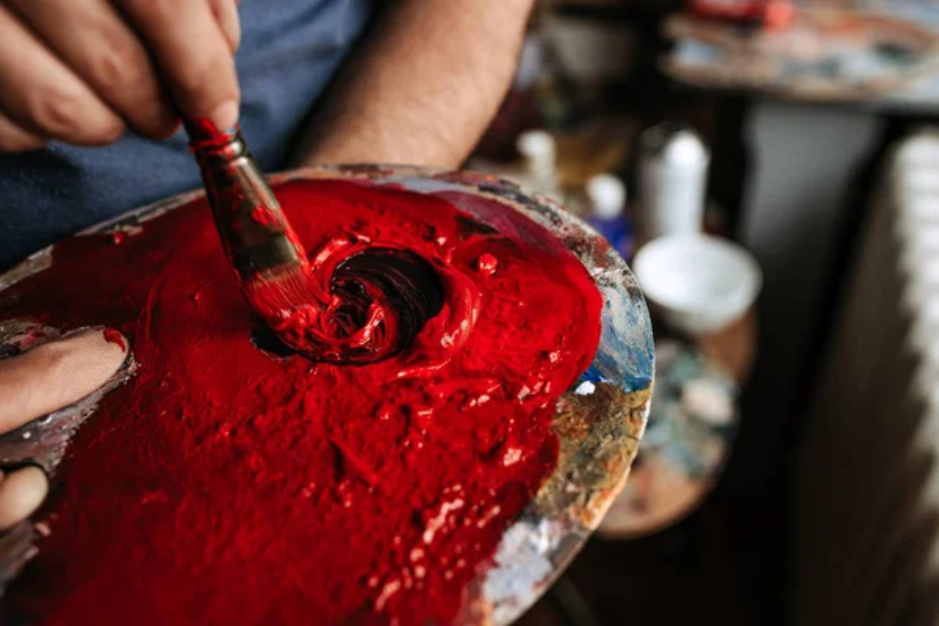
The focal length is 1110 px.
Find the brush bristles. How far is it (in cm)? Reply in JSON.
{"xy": [282, 293], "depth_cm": 38.8}
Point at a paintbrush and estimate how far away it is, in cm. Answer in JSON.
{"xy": [252, 227], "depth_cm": 37.8}
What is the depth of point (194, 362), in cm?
39.3
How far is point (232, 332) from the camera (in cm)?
40.3
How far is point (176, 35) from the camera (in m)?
0.332
